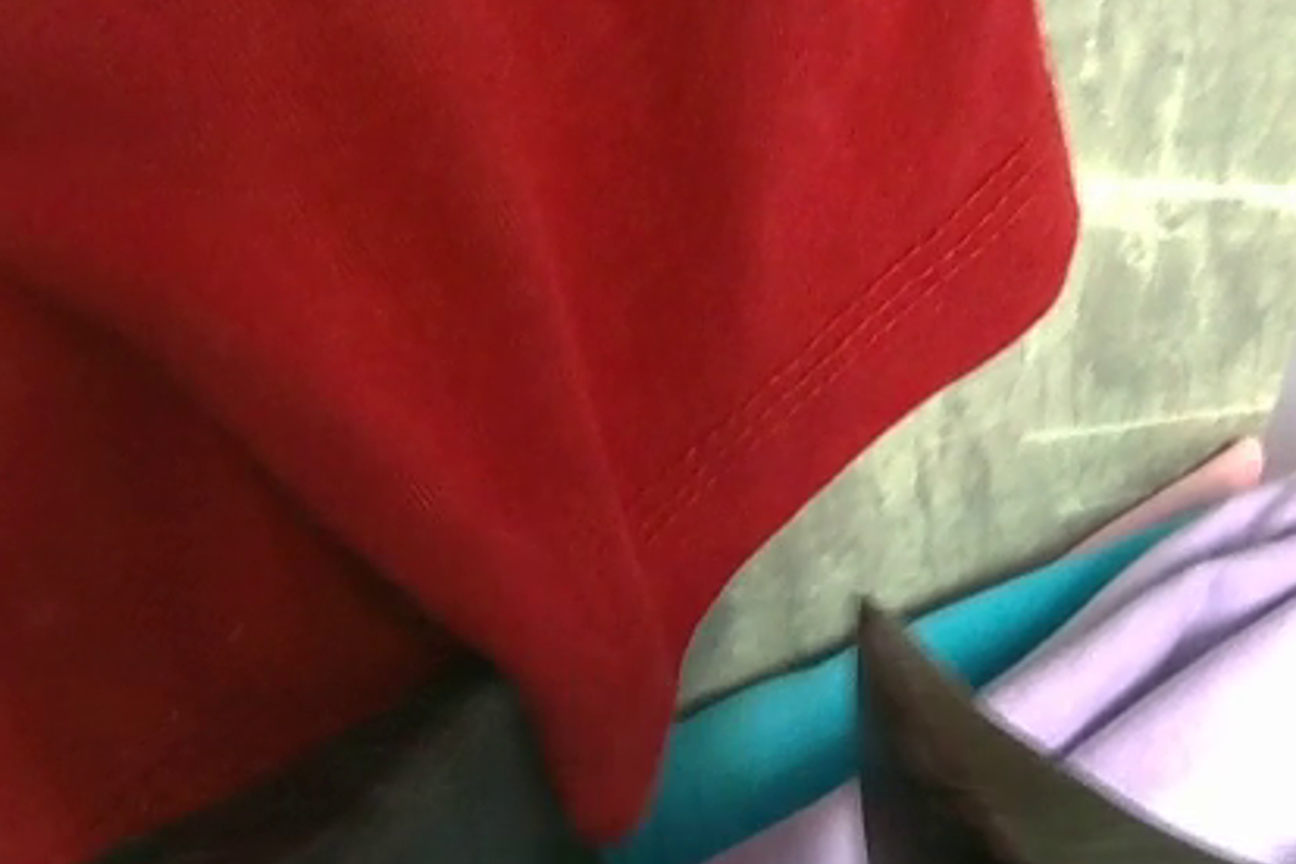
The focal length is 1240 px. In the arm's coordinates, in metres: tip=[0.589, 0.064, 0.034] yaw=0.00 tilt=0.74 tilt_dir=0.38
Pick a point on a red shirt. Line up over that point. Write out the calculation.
Red shirt: pixel (349, 205)
Going straight down, the gripper lands at: (680, 614)
Error right in the picture: about -0.030 m
Error up in the picture: about 0.061 m
Picture right, in the arm's axes = (cos(yaw), sin(yaw)) = (cos(0.00), sin(0.00)) = (1.000, 0.000)
Picture up, in the arm's axes = (-sin(yaw), cos(yaw)) = (0.000, 1.000)
Move = error right * picture right + error up * picture up = -0.030 * (1.000, 0.000) + 0.061 * (0.000, 1.000) = (-0.030, 0.061) m
Target = tip + move = (0.589, 0.064) + (-0.030, 0.061) = (0.559, 0.125) m
Distance to move = sqrt((-0.030)^2 + 0.061^2) = 0.068 m
Lined up before the move (within 0.02 m)? 0.068 >= 0.02, so no
